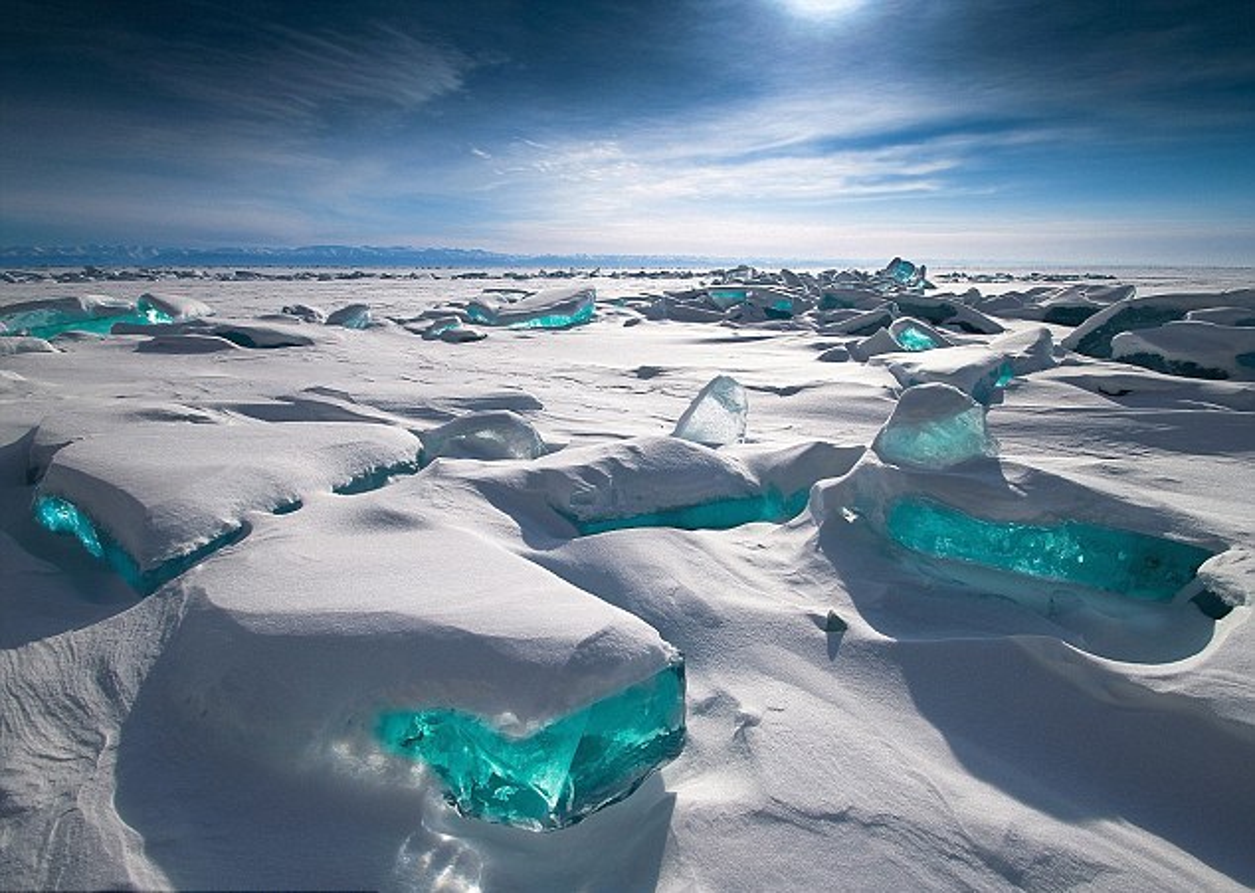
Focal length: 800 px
**what is distance between the spot at pixel x=293, y=638 and the snowy mound at pixel x=198, y=482
In feet, please. Use a full sentence.**
The snowy mound at pixel x=198, y=482 lies at a distance from the spot at pixel x=293, y=638 of about 3.4 feet.

**Please report the distance between the lens and the snowy mound at pixel x=198, y=482. In feet, please. Use a full sentence.**
The estimated depth of the snowy mound at pixel x=198, y=482 from the camera is 8.4 feet.

**What's the distance from my viewpoint to the tilted ice block at pixel x=424, y=666? In feet, please. Use a full sentence.**
Looking through the camera, the tilted ice block at pixel x=424, y=666 is about 5.6 feet away.

**Which of the spot at pixel x=949, y=755 and the ice shard at pixel x=1050, y=549 is at the front, depth-wise? Use a full sentence.**
Comparing the spot at pixel x=949, y=755 with the ice shard at pixel x=1050, y=549, the nearer to the camera is the spot at pixel x=949, y=755.

**I'd like the distance from the camera to the spot at pixel x=424, y=658. In feet, please. Use a full sentence.**
The distance between the lens and the spot at pixel x=424, y=658 is 5.6 feet.

**Say how far the tilted ice block at pixel x=424, y=666 is from the ice shard at pixel x=1050, y=549. In feet, please. Use a full sentence.**
The estimated distance from the ice shard at pixel x=1050, y=549 to the tilted ice block at pixel x=424, y=666 is 6.9 feet.

**How far away from the viewer does the spot at pixel x=153, y=565 sit? In feet, please. Use a full sentence.**
The camera sees the spot at pixel x=153, y=565 at a depth of 7.0 feet.

